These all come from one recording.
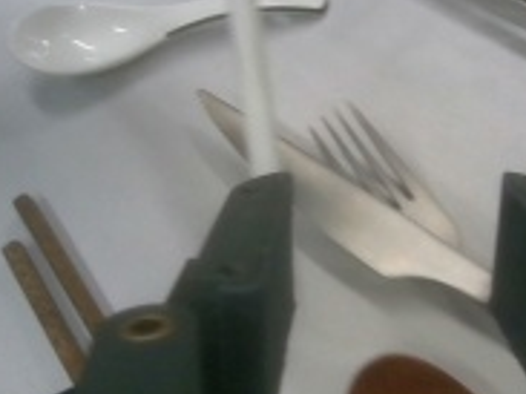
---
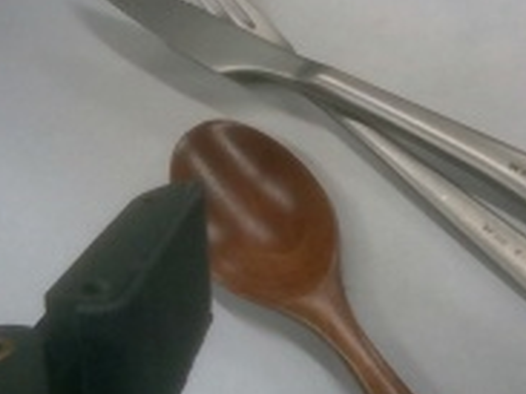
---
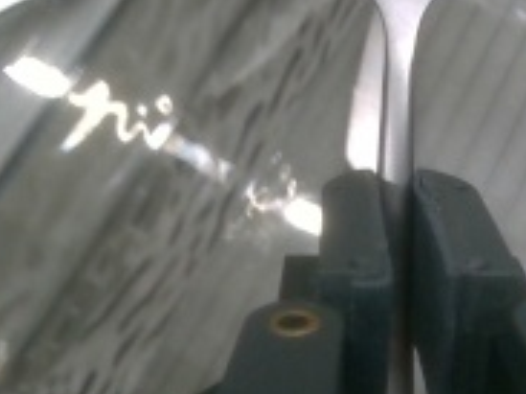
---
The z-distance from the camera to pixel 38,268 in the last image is 173mm.
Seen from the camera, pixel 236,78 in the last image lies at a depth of 205mm.
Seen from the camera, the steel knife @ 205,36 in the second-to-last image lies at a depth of 223mm.
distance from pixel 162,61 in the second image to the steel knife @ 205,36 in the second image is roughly 30mm
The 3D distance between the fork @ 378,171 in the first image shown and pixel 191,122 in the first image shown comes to 80mm.
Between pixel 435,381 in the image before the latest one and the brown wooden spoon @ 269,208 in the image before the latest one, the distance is 65mm.
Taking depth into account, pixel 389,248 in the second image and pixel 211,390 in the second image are 62mm apart.
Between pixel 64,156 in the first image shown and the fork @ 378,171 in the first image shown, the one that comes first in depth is the fork @ 378,171 in the first image shown.
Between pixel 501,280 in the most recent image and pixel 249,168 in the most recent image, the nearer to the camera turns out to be pixel 501,280 in the most recent image.
